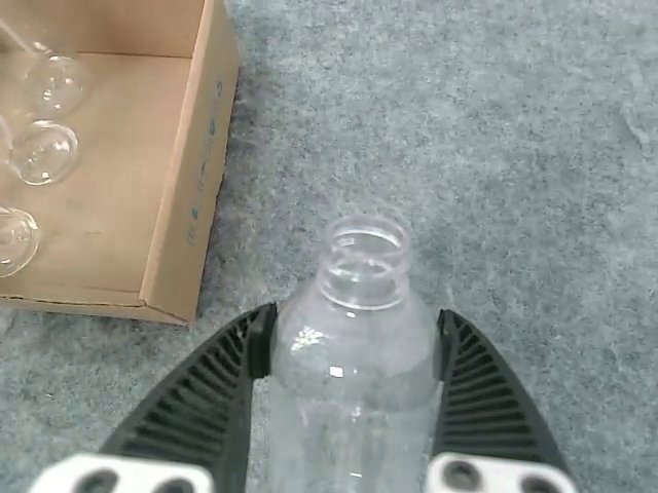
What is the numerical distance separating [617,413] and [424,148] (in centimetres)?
16.0

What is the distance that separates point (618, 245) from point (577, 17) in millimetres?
144

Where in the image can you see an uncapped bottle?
(355,359)

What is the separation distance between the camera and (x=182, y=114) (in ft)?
0.663

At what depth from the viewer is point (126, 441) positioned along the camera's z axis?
0.080 m

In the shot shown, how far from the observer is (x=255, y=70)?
0.274 m

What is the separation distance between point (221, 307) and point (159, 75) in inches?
5.71

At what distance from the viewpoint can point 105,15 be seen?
244 millimetres

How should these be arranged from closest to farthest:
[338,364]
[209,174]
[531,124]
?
[338,364]
[209,174]
[531,124]

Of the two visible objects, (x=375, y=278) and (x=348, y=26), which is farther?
(x=348, y=26)

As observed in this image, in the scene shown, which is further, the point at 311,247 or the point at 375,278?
the point at 311,247

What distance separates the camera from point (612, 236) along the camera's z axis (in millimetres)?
239

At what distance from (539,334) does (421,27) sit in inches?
7.46

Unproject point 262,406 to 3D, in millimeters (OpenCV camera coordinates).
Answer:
(-34, 70, 204)

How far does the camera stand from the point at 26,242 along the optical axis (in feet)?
0.798

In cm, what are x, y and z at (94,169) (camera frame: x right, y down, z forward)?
(-13.5, -4.3, 25.7)

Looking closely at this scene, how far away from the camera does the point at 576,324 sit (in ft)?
0.742

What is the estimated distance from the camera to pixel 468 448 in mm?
84
